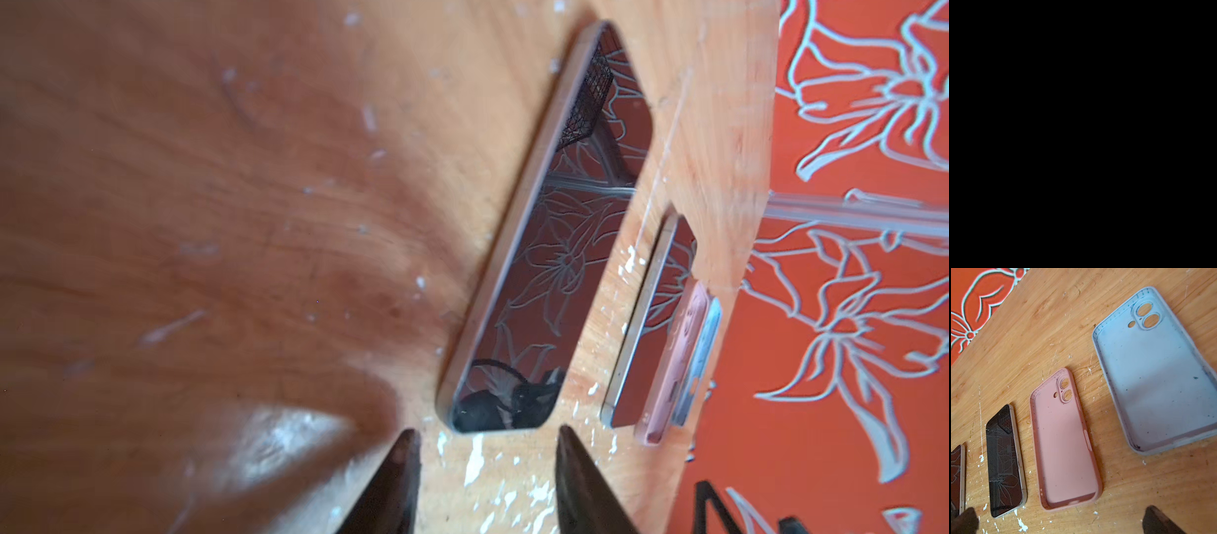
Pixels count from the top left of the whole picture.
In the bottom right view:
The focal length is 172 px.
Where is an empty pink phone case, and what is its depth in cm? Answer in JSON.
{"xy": [1065, 448], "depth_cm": 19.5}
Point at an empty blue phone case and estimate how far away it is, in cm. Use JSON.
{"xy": [1164, 382], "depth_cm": 14.7}
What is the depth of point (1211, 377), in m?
0.126
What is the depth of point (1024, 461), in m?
0.235
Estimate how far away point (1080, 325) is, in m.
0.238
